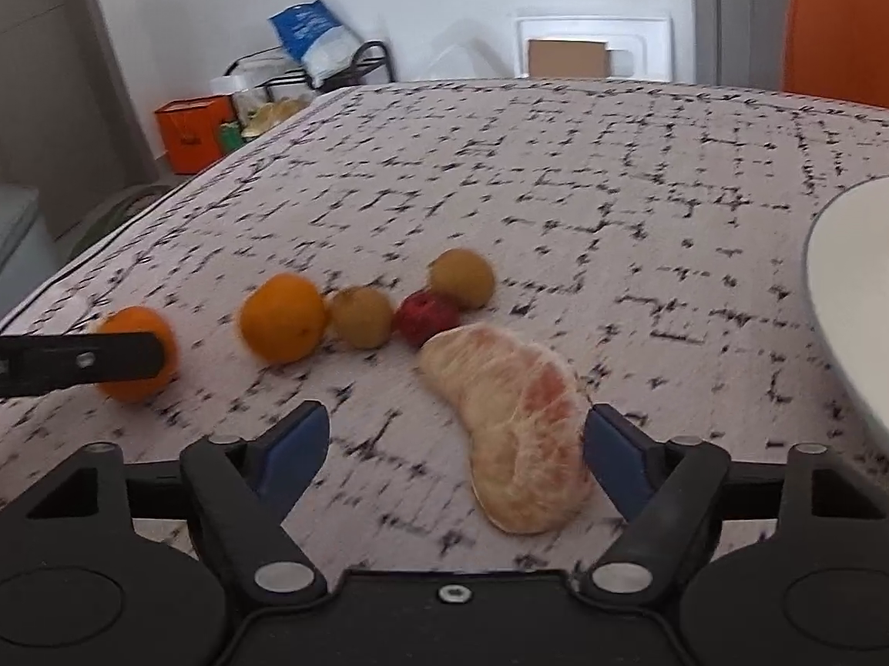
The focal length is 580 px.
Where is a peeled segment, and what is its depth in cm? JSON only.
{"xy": [521, 406], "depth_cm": 17.3}
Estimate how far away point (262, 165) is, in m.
0.42
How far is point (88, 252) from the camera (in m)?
0.36
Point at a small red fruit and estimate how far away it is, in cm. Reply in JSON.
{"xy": [423, 312], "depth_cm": 22.4}
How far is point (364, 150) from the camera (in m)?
0.41
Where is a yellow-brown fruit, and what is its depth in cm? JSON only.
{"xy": [461, 275], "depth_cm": 23.6}
